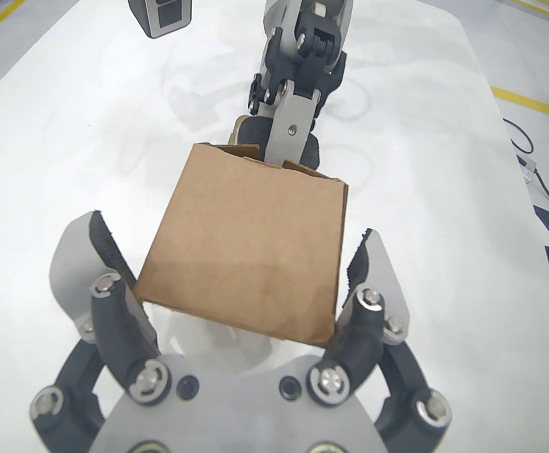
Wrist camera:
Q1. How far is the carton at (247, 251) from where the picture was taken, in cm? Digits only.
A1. 10.6

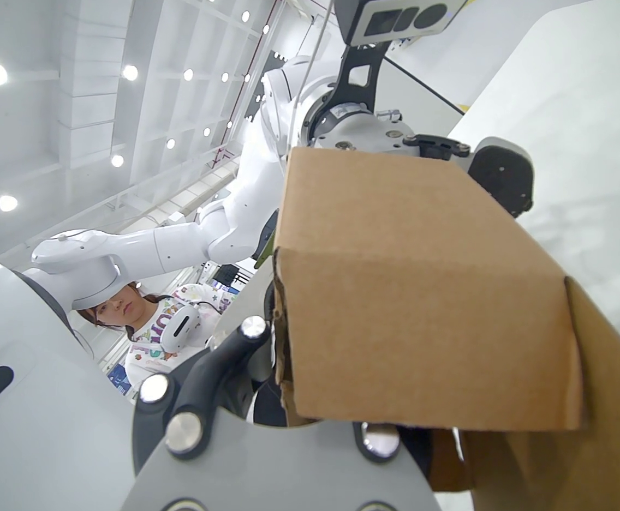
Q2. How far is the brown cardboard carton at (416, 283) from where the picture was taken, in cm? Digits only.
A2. 6.7

